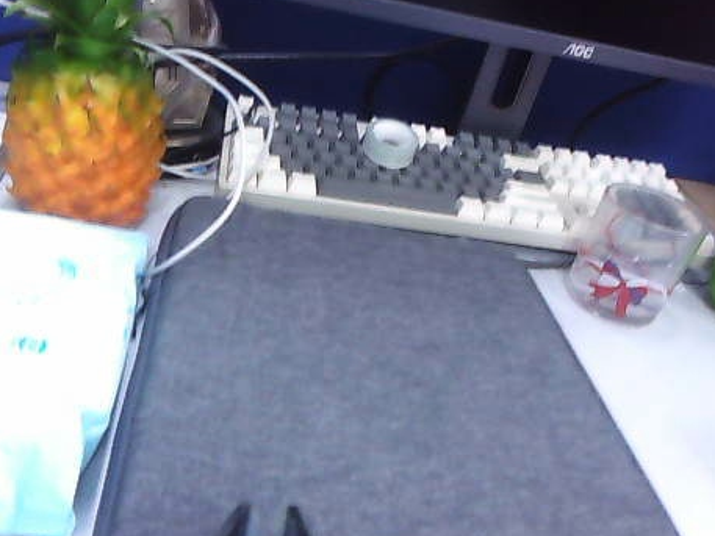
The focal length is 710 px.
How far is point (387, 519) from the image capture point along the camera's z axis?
329 millimetres

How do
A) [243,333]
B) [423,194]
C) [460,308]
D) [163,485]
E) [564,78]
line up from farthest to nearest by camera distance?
[564,78] > [423,194] > [460,308] > [243,333] > [163,485]

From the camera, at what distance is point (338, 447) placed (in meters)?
0.359

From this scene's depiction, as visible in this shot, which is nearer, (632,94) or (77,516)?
(77,516)

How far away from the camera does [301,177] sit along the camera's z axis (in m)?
0.569

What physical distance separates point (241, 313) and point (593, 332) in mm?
278

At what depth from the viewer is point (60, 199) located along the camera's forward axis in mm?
463

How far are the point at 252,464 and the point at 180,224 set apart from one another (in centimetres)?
21.2

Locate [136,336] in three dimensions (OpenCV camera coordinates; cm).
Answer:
(-12.5, 3.9, 40.3)

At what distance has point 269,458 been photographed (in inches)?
13.46

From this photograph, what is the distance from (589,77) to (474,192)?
0.203 meters

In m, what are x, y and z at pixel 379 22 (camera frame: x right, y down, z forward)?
(0.021, -0.231, 0.659)

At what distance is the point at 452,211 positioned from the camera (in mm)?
586

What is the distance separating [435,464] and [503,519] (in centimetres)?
4.0

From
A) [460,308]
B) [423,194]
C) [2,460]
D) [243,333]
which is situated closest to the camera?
[2,460]

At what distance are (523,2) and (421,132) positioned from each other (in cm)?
16.4

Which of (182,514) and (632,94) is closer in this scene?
(182,514)

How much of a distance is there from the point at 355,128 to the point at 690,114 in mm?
367

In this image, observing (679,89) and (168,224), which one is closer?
(168,224)

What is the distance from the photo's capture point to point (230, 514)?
309 mm

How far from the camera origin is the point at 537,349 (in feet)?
1.553

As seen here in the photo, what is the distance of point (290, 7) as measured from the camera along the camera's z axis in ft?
2.093

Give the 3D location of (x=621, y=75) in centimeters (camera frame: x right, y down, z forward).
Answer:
(26.3, -19.2, 70.8)
